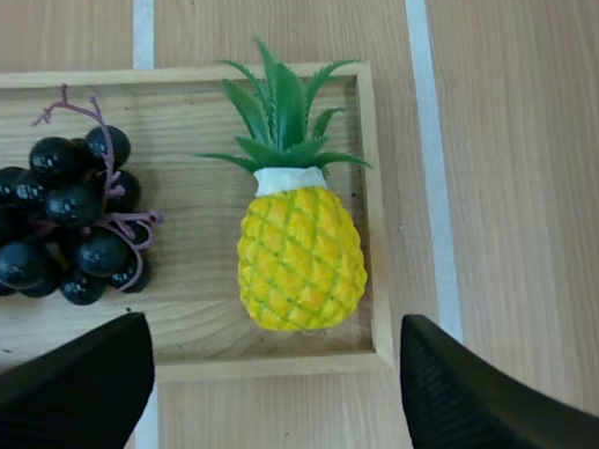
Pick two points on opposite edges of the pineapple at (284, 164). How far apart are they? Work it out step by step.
Actual size: about 12.4 cm
Opposite edges: (269, 49), (306, 329)
Size in the image = sqrt((306 - 269)^2 + (329 - 49)^2) = 282 px
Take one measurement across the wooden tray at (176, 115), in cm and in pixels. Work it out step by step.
Actual size: about 15.8 cm
Opposite edges: (164, 70), (174, 380)
Size in the image = sqrt((174 - 164)^2 + (380 - 70)^2) = 310 px
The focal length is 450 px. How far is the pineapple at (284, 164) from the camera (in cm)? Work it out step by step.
Depth = focal length * actual size / size in the image = 450 * 12.4 / 282 = 19.8 cm
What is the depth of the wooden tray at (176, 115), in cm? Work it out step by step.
Depth = focal length * actual size / size in the image = 450 * 15.8 / 310 = 22.9 cm
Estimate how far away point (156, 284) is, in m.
0.236
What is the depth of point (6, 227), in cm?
19.8
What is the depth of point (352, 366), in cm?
21.7
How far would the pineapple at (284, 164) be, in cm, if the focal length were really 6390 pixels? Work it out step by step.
Depth = focal length * actual size / size in the image = 6390 * 12.4 / 282 = 281.0 cm
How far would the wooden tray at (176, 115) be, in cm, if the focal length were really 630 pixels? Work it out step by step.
Depth = focal length * actual size / size in the image = 630 * 15.8 / 310 = 32.1 cm
